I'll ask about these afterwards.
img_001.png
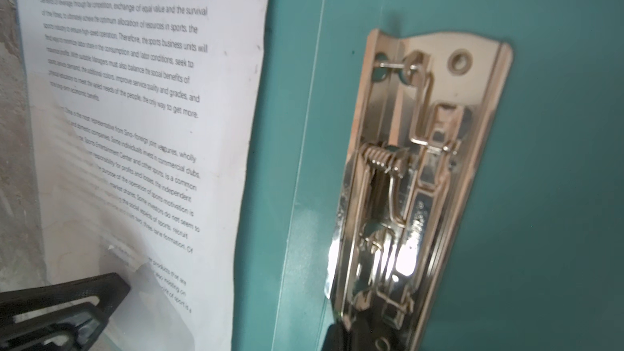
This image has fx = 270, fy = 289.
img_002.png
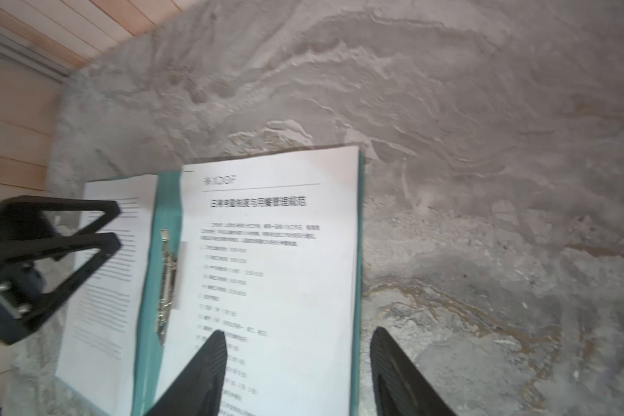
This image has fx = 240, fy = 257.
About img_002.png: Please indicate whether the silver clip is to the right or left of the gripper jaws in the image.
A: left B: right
A
